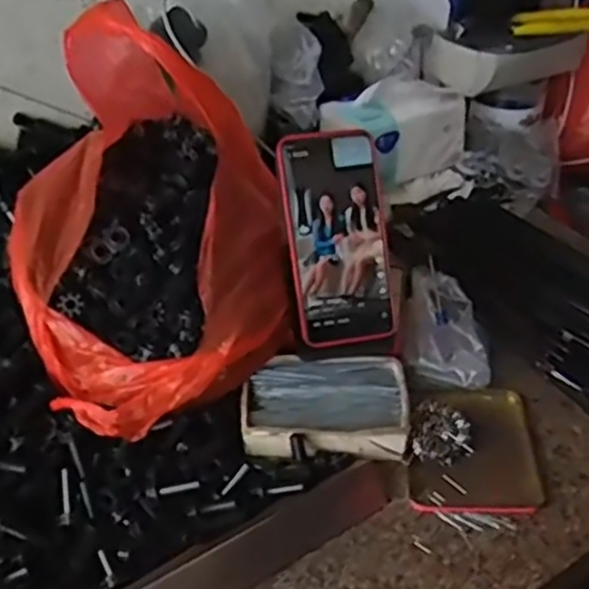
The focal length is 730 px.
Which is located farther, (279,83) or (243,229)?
(279,83)

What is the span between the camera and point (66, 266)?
55.7cm

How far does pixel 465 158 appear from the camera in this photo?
87.2 cm

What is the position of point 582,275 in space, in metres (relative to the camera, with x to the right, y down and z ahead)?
(0.285, -0.019, 0.703)

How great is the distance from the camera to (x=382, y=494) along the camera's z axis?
1.751 feet

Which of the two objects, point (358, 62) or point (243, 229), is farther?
point (358, 62)

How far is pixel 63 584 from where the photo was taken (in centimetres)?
46.9

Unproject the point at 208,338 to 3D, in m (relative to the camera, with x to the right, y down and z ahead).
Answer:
(-0.061, 0.033, 0.525)

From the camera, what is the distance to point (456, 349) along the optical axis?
0.61m

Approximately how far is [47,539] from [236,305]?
0.20 m

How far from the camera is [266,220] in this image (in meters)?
0.60

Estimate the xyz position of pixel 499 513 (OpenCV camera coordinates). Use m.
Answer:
(0.153, 0.163, 0.521)

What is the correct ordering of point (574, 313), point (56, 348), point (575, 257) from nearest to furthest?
point (56, 348) → point (574, 313) → point (575, 257)

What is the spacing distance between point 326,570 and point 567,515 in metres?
0.19

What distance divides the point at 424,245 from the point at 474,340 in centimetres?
15.1

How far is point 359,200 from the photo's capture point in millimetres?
581

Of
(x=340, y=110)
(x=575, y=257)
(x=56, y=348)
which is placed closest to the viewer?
(x=56, y=348)

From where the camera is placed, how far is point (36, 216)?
57.9 cm

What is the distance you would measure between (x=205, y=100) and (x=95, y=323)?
7.37 inches

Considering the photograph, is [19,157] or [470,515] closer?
[470,515]

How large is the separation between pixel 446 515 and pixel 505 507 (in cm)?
4.5

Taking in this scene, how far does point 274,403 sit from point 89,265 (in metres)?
0.18

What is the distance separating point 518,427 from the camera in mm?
578
